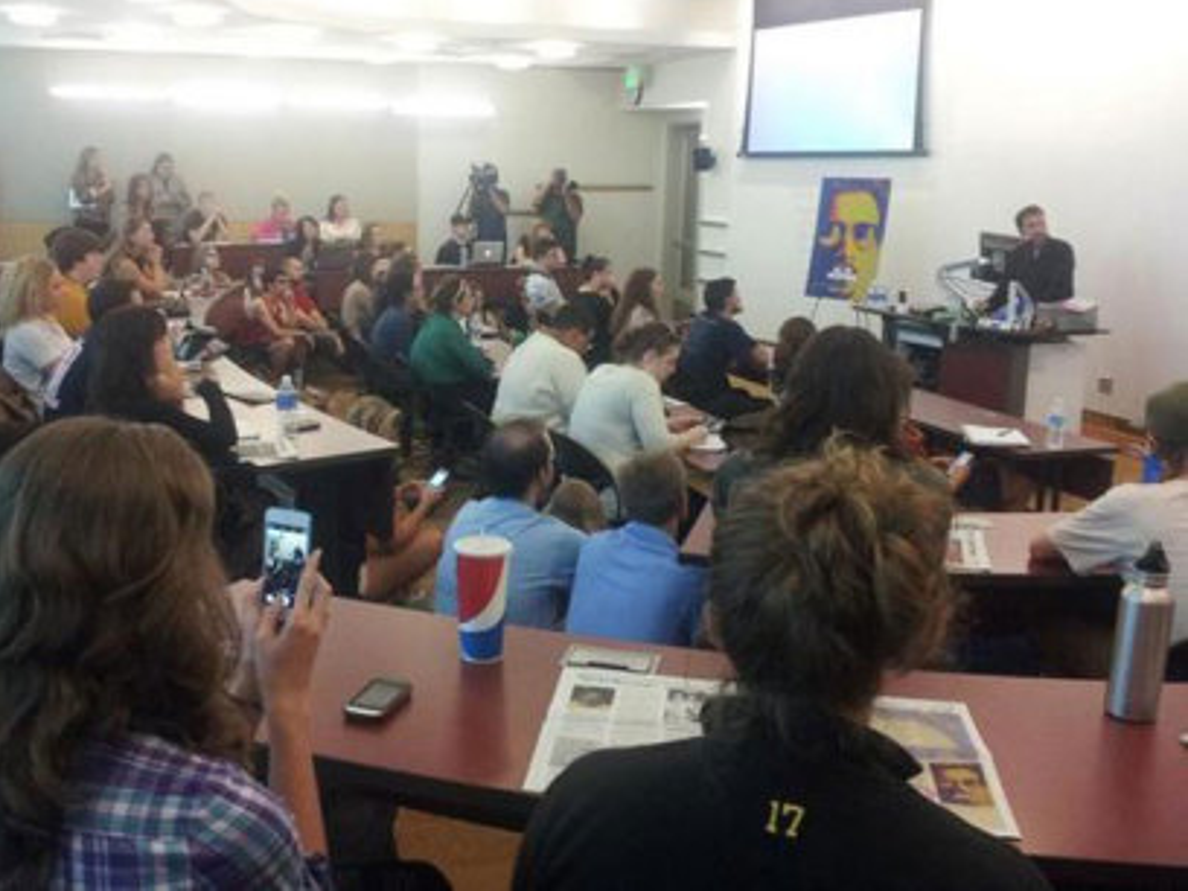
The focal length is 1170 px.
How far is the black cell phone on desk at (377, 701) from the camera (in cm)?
187.6
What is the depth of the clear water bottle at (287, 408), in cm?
462.1
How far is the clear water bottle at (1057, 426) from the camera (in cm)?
455.5
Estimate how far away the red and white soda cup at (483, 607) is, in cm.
202.4
